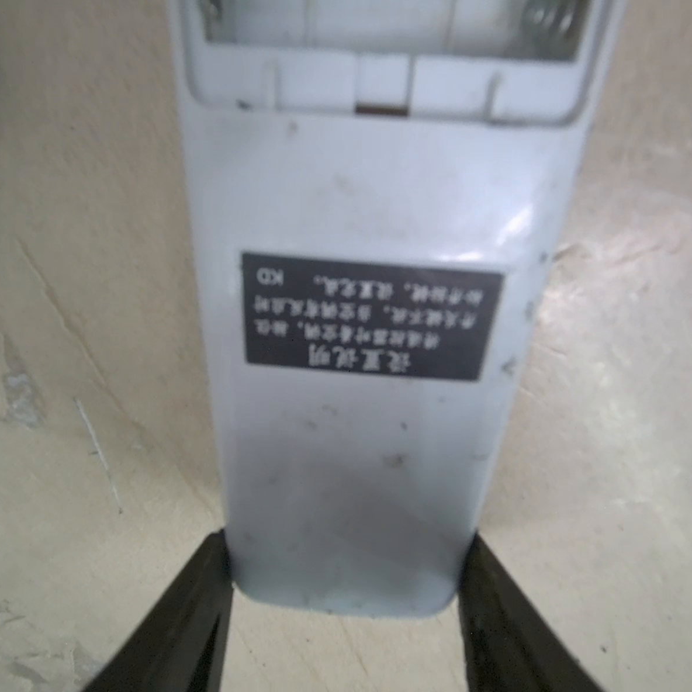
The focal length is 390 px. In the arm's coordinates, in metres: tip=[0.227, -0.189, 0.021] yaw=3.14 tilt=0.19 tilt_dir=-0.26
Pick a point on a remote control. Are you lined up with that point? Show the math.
Remote control: at (366, 416)
Going straight down, the gripper lands at: (336, 556)
Error right in the picture ≈ 0.007 m
Error up in the picture ≈ 0.045 m
Picture right, in the arm's axes = (cos(yaw), sin(yaw)) = (cos(3.14), sin(3.14)) = (-1.000, 0.002)
Picture up, in the arm's axes = (-sin(yaw), cos(yaw)) = (-0.002, -1.000)
Move = error right · picture right + error up · picture up = 0.007 · (-1.000, 0.002) + 0.045 · (-0.002, -1.000) = (-0.007, -0.045) m
Target = tip + move = (0.227, -0.189) + (-0.007, -0.045) = (0.220, -0.234) m
Length of the move = √((-0.007)² + (-0.045)²) = 0.046 m
Lined up (within 0.02 m)? 0.046 ≥ 0.02, so no
